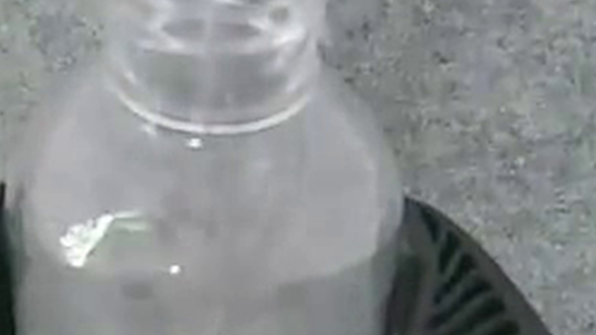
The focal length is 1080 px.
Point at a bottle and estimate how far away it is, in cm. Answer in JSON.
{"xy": [204, 199], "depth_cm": 11.8}
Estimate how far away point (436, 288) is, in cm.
11.6
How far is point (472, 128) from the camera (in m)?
0.266
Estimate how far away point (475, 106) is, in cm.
26.7
